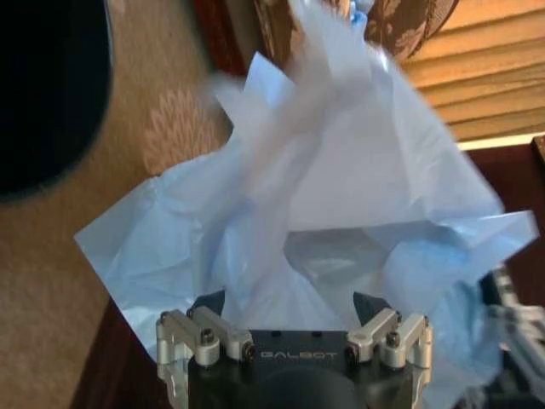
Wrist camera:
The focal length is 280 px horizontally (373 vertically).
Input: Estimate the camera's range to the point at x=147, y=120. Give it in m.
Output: 0.660 metres.
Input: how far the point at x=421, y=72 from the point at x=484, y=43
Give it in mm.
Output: Approximately 482 millimetres.
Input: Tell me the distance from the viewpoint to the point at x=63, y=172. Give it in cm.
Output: Close to 22.4 centimetres.
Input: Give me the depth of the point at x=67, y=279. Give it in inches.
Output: Around 18.1 inches.
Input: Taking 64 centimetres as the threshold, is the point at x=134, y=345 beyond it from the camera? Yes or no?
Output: No
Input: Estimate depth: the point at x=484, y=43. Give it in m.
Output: Somewhere near 2.312 metres.
